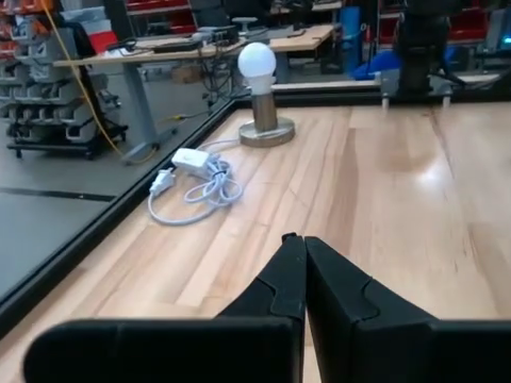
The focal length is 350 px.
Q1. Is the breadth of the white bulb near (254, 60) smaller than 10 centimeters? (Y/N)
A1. Y

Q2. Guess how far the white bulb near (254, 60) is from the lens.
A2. 52.0 centimeters

